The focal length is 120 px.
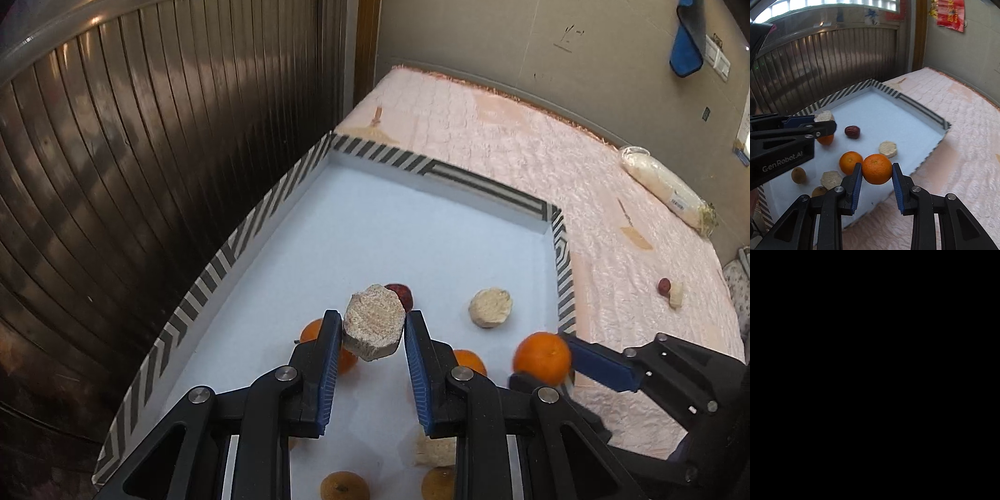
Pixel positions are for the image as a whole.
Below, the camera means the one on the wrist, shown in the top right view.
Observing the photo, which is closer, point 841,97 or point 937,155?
point 937,155

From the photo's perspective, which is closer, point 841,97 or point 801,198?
point 801,198

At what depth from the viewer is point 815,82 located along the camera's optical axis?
1.114 ft

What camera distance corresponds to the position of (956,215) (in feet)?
0.13

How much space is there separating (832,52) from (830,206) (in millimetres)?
410

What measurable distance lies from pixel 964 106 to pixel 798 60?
0.51m

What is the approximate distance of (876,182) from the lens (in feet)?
0.34

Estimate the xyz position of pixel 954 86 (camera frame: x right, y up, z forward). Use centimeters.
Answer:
(31.8, 16.3, 38.2)

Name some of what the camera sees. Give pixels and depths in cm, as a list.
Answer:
- bed (960, 119): 24.3 cm
- shallow white tray (937, 117): 19.4 cm

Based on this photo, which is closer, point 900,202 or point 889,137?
point 900,202

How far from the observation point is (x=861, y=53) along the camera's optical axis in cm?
40.2

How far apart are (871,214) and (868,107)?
0.21m

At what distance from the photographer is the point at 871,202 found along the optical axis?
0.413 ft

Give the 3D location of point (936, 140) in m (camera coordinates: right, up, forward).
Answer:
(0.111, -0.027, 0.194)

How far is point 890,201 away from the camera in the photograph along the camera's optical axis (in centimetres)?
12.8

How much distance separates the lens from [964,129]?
0.714 feet

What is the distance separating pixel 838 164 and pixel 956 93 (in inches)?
16.82

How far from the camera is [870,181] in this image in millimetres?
105
